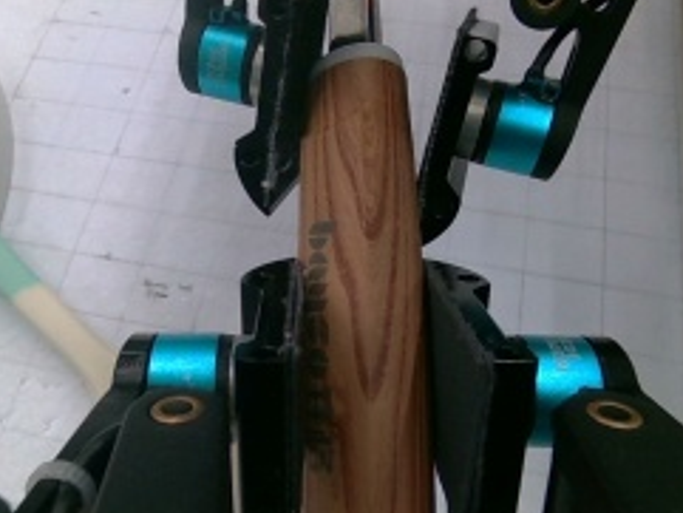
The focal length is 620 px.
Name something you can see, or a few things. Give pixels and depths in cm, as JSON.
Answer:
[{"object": "brown wooden handle", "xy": [367, 508], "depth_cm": 7.2}]

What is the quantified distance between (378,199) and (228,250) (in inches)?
4.64

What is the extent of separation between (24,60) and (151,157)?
0.073m

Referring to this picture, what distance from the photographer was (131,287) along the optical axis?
0.190 meters

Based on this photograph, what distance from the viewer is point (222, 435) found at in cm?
6.2

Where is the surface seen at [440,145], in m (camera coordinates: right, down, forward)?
(0.018, -0.020, 0.114)

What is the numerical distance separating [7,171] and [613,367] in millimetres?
205

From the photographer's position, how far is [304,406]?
78mm

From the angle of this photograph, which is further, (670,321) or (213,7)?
(670,321)

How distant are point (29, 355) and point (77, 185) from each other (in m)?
0.061

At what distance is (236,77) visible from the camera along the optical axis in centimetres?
11.3

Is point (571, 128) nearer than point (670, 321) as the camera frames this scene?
Yes

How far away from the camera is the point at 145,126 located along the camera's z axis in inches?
8.62

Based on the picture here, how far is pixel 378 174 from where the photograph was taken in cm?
8.8

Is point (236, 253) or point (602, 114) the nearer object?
point (236, 253)

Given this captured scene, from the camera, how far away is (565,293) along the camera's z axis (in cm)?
19.1

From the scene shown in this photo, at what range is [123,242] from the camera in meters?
0.198

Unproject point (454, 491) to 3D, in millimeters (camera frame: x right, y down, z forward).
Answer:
(14, 29, 75)
